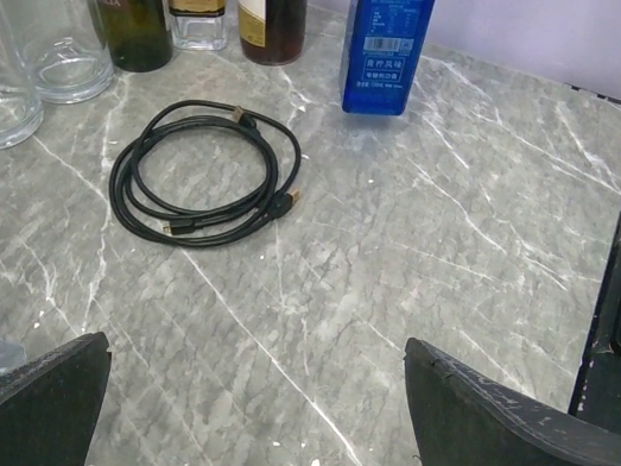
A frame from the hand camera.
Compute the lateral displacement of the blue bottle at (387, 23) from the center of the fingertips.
right 9.3 cm
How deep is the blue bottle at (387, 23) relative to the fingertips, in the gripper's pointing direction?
approximately 34.7 cm
